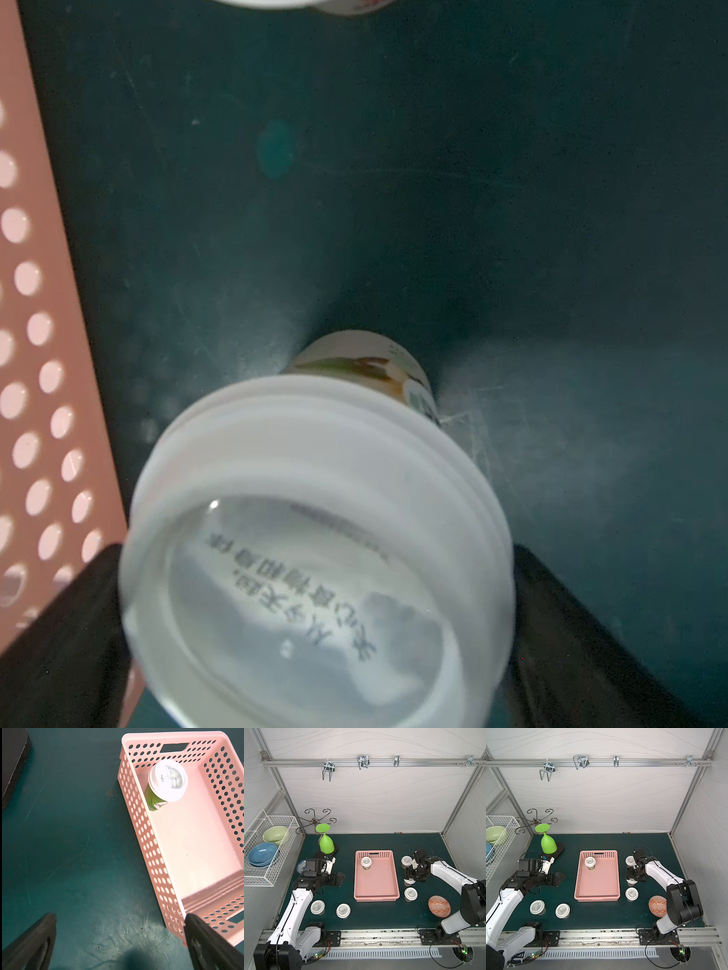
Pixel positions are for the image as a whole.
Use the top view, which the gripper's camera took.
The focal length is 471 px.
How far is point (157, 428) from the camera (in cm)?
17.2
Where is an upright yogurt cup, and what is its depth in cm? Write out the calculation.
Location: (315, 617)
Endpoints: (127, 533), (511, 533)
Apparent span = 511 - 127 = 384 px
True span: about 6.3 cm
Depth = focal length * true span / apparent span = 471 * 6.3 / 384 = 7.7 cm
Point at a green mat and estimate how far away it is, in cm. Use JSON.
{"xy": [634, 188], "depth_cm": 12.1}
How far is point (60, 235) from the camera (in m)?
0.15
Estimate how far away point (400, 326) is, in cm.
14.3
